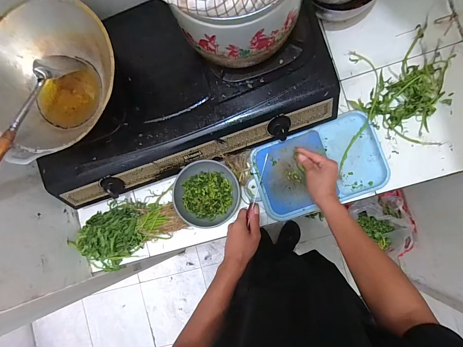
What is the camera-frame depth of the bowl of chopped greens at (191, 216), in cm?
62.2
